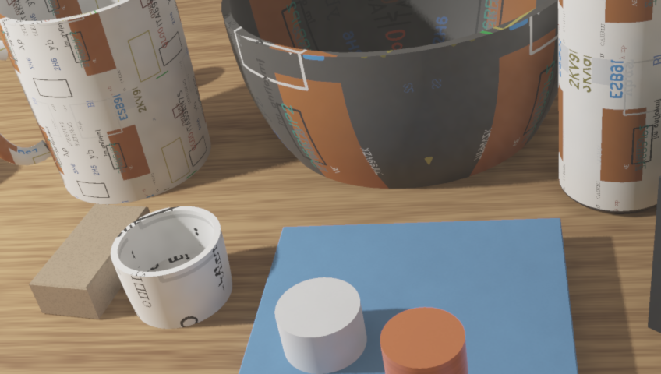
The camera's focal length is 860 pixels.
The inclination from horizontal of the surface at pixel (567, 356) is 0 degrees.
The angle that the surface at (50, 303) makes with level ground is 90 degrees.
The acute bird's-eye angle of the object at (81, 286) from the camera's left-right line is 73 degrees.
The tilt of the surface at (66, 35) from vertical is 0 degrees.
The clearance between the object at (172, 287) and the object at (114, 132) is 6.3 cm.
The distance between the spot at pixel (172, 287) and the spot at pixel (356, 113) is 11.4 cm.
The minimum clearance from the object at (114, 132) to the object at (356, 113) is 2.4 cm.
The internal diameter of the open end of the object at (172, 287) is 4.3 cm.
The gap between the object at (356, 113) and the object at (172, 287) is 6.4 cm.
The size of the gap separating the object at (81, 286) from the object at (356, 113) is 7.6 cm.
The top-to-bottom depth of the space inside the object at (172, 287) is 2.5 cm.
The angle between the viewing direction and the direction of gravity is 56 degrees.
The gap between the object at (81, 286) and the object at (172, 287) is 0.8 cm.
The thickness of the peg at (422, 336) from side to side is 2.7 cm.
